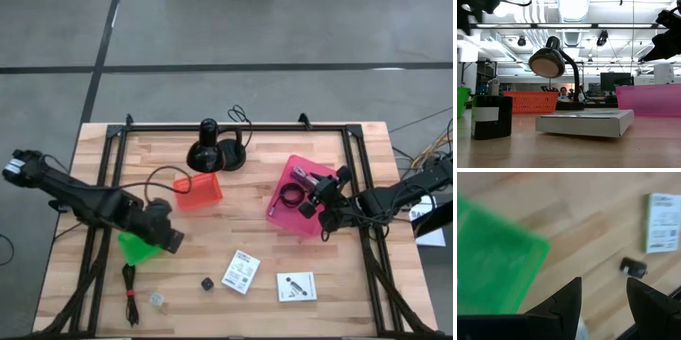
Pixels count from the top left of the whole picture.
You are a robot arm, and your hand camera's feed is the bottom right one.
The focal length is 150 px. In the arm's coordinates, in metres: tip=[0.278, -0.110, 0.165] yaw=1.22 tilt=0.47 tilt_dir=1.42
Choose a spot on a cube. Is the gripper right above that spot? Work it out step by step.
Cube: at (634, 268)
Spot straight below the gripper: (554, 246)
Offset right in the image: about 0.133 m
Offset up in the image: about -0.045 m
Image right, in the arm's axes = (cos(yaw), sin(yaw)) = (cos(1.22), sin(1.22)) = (0.344, 0.939)
Image up, in the arm's axes = (-sin(yaw), cos(yaw)) = (-0.939, 0.344)
Move = offset right * image right + offset up * image up = 0.133 * (0.344, 0.939) + (-0.045) * (-0.939, 0.344) = (0.088, 0.109) m
New position = tip + move = (0.278, -0.110) + (0.088, 0.109) = (0.366, -0.001) m
Distance to move = sqrt(0.088^2 + 0.109^2) = 0.140 m
Lined up (within 0.02 m)? 0.140 >= 0.02, so no
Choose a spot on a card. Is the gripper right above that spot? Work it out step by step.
Card: at (662, 222)
Spot straight below the gripper: (554, 246)
Offset right in the image: about 0.217 m
Offset up in the image: about 0.035 m
Image right, in the arm's axes = (cos(yaw), sin(yaw)) = (cos(1.22), sin(1.22)) = (0.344, 0.939)
Image up, in the arm's axes = (-sin(yaw), cos(yaw)) = (-0.939, 0.344)
Move = offset right * image right + offset up * image up = 0.217 * (0.344, 0.939) + 0.035 * (-0.939, 0.344) = (0.042, 0.216) m
New position = tip + move = (0.278, -0.110) + (0.042, 0.216) = (0.320, 0.106) m
Distance to move = sqrt(0.042^2 + 0.216^2) = 0.220 m
Lined up (within 0.02 m)? 0.220 >= 0.02, so no
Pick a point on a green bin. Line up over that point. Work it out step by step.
Green bin: at (482, 260)
Spot straight below the gripper: (554, 246)
Offset right in the image: about -0.103 m
Offset up in the image: about -0.012 m
Image right, in the arm's axes = (cos(yaw), sin(yaw)) = (cos(1.22), sin(1.22)) = (0.344, 0.939)
Image up, in the arm's axes = (-sin(yaw), cos(yaw)) = (-0.939, 0.344)
Move = offset right * image right + offset up * image up = -0.103 * (0.344, 0.939) + (-0.012) * (-0.939, 0.344) = (-0.024, -0.101) m
New position = tip + move = (0.278, -0.110) + (-0.024, -0.101) = (0.254, -0.211) m
Distance to move = sqrt((-0.024)^2 + (-0.101)^2) = 0.104 m
Lined up before the move (within 0.02 m)? 0.104 >= 0.02, so no
